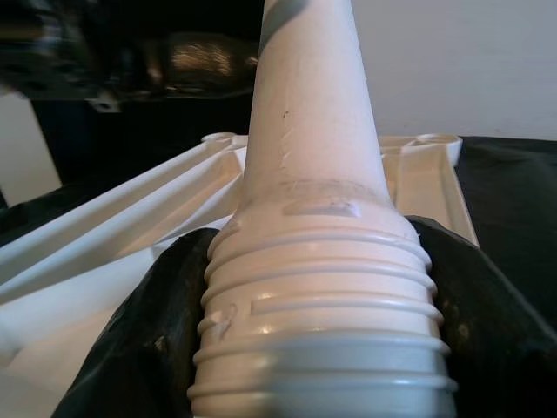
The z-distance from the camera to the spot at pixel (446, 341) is 6.3 cm.
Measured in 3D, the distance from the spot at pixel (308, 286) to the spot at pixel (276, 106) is 5.0 cm.
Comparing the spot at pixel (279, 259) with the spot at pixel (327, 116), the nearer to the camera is the spot at pixel (279, 259).
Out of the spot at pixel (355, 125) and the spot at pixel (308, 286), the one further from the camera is the spot at pixel (355, 125).
